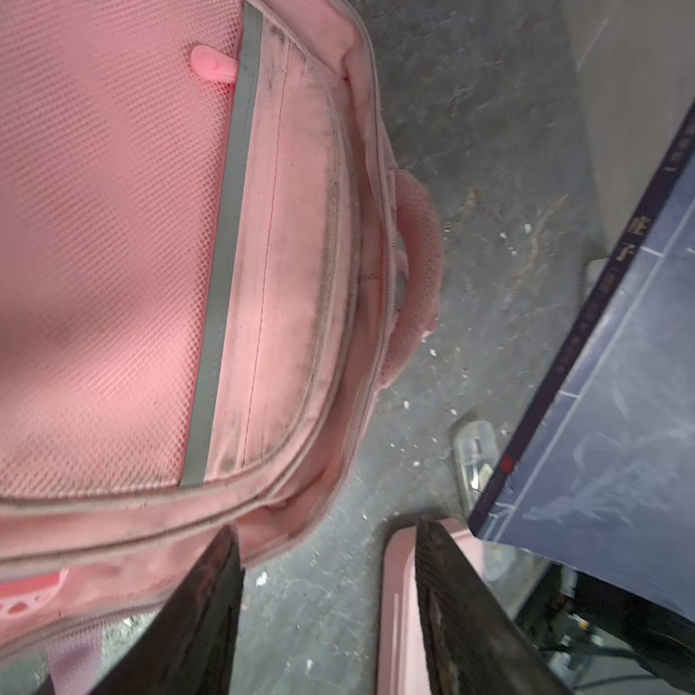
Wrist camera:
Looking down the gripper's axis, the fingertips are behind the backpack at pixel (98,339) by 6.5cm.
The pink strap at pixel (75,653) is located 18.5cm from the end effector's fingertips.
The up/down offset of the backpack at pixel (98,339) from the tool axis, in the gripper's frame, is 2.2cm up.
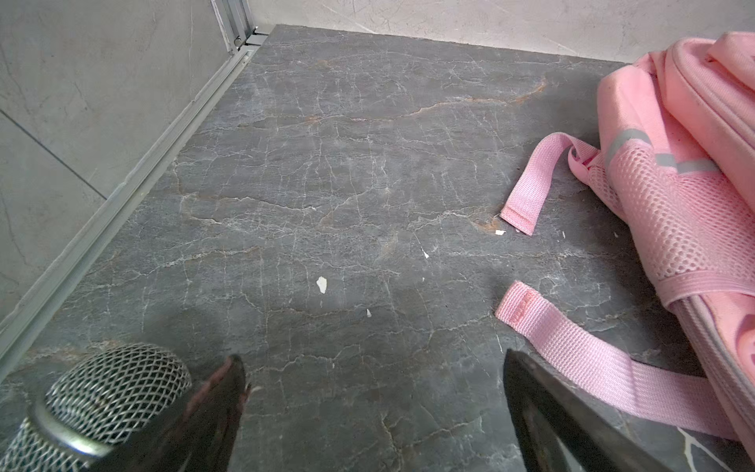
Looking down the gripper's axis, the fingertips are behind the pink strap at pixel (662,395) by 2.3cm.
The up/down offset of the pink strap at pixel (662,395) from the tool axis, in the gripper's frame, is 4.6cm down.
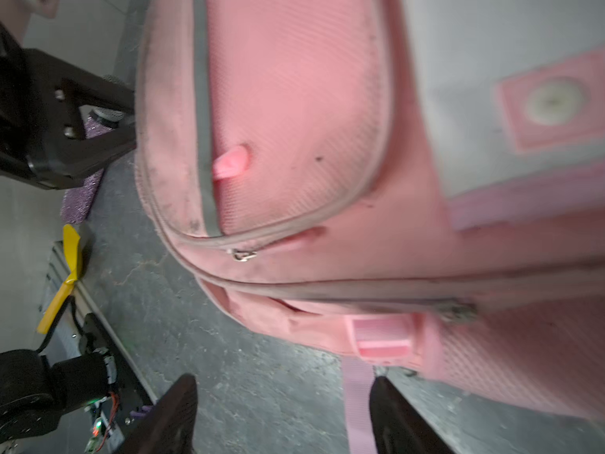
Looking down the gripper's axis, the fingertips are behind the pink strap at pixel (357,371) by 7.6cm.
